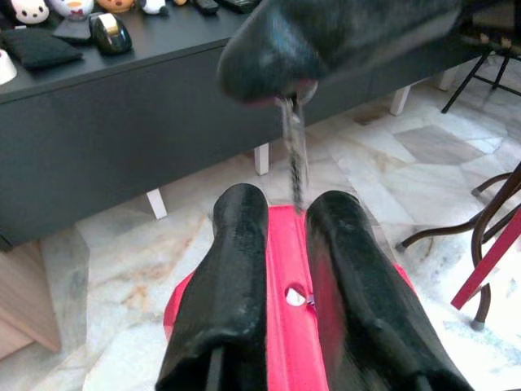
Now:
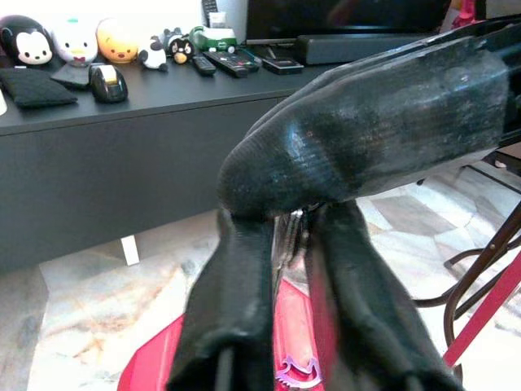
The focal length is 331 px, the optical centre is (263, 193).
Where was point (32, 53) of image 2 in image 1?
[29, 11]
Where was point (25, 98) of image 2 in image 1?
[32, 58]
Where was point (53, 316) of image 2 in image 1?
[97, 270]
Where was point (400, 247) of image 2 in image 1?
[425, 178]
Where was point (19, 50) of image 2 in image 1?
[16, 10]
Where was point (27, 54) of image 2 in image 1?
[24, 13]
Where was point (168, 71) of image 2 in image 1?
[169, 14]
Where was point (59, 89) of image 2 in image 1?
[62, 46]
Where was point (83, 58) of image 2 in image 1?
[80, 10]
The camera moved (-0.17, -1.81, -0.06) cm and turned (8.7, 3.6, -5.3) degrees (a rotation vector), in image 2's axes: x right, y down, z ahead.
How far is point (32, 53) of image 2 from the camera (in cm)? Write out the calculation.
Same point in image 1: (29, 11)
Lens distortion: small
Corrected for the turn = (29, 11) rotated by (-8.7, -3.6, 5.3) degrees = (31, 45)
Shift in y = 45 − 53 = -8 px, too small to triangulate
Depth by eye ≈ 72.9 cm
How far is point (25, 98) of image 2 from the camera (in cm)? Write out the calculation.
Same point in image 1: (32, 58)
Lens distortion: small
Corrected for the turn = (32, 58) rotated by (-8.7, -3.6, 5.3) degrees = (25, 88)
Shift in y = 88 − 98 = -10 px
Pixels from centre = 88 − 193 = -105 px
Depth = (focal length × move down − pixels from centre × move ahead) ÷ shift = (331 × (-1.81) − (-105) × (-0.06)) ÷ (-10) = (-599.11 − 6.3) ÷ (-10) = -605.41 ÷ (-10) = 60.5 cm
